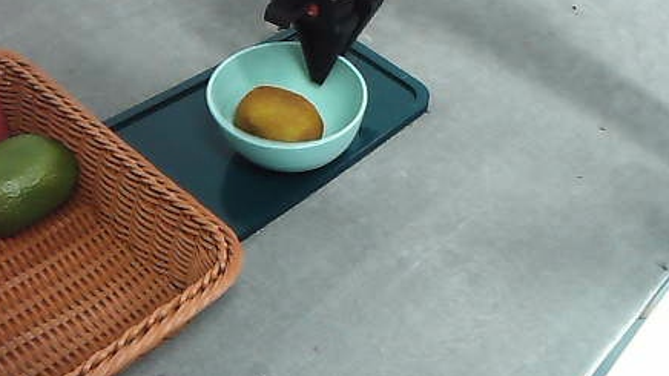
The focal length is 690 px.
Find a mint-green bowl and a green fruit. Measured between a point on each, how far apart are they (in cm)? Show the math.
Mint-green bowl: at (273, 63), depth ≈ 58.1 cm
Green fruit: at (11, 186), depth ≈ 44.9 cm
Difference in the image plane ≈ 17.6 cm
Depth difference = 58.1 − 44.9 = 13.2 cm
Total distance = √(difference in the image plane² + depth difference²) = √(17.6² + 13.2²) = 22.0 cm
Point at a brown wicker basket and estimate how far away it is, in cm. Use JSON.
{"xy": [48, 309], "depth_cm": 44.7}
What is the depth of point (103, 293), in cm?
46.0
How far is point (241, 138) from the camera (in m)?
0.518
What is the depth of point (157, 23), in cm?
66.5
